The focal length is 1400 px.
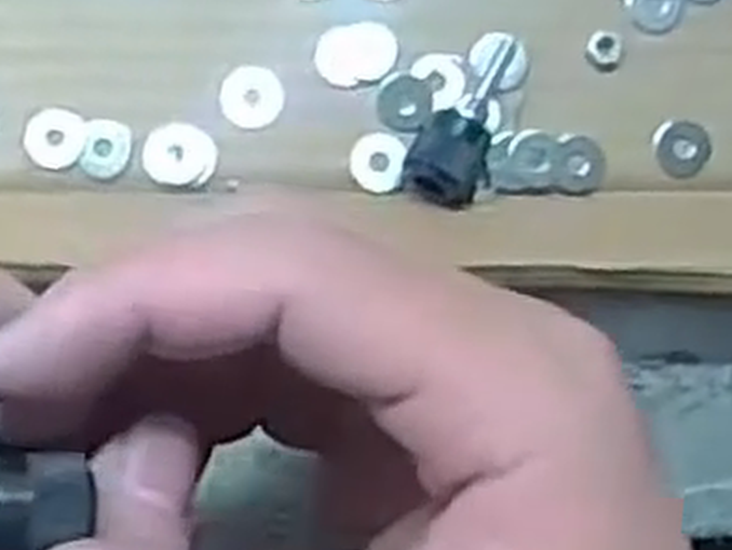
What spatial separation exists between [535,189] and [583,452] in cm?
11.5

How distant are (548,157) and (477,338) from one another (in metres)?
0.115

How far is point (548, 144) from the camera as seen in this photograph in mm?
297

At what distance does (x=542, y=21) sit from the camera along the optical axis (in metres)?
0.300

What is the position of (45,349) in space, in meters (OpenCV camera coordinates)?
(-0.043, 0.010, 0.185)

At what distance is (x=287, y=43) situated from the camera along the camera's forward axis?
295 mm

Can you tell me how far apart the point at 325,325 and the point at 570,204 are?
117mm

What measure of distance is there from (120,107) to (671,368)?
0.128 m

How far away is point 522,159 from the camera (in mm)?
296

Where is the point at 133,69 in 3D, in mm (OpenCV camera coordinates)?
(-48, -42, 291)

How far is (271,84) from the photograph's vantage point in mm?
293

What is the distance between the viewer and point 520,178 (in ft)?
0.970

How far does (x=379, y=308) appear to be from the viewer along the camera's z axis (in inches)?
7.43

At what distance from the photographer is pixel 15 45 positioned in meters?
0.290

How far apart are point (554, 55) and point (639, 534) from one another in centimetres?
13.4

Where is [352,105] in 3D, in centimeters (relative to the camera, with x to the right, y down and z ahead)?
(-0.3, -3.5, 29.4)

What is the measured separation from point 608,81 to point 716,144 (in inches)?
1.04

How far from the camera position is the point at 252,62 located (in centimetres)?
29.3
